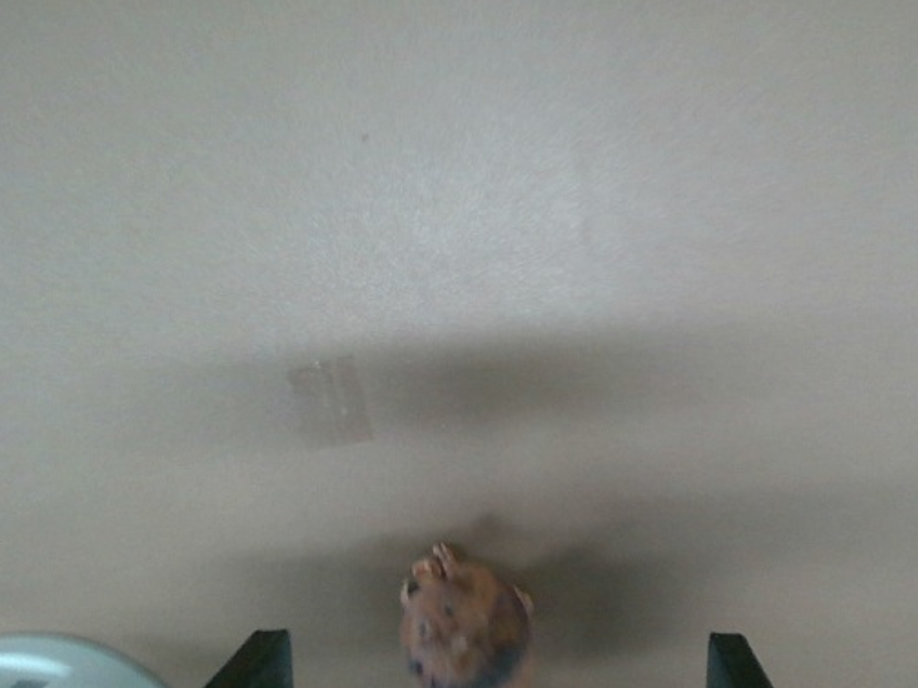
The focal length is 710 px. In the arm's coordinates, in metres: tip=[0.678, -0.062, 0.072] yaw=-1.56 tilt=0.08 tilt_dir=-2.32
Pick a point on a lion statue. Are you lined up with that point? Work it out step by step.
Lion statue: pixel (472, 657)
Spot straight below the gripper: (503, 531)
Offset right in the picture: about -0.009 m
Offset up in the picture: about -0.022 m
Picture right, in the arm's axes = (cos(yaw), sin(yaw)) = (cos(-1.56), sin(-1.56)) = (0.011, -1.000)
Picture up, in the arm's axes = (-sin(yaw), cos(yaw)) = (1.000, 0.011)
Move = offset right * picture right + offset up * picture up = -0.009 * (0.011, -1.000) + (-0.022) * (1.000, 0.011) = (-0.022, 0.009) m
Target = tip + move = (0.678, -0.062) + (-0.022, 0.009) = (0.656, -0.053) m
Length of the move = sqrt((-0.022)^2 + 0.009^2) = 0.024 m
Lined up (within 0.02 m)? 0.024 >= 0.02, so no
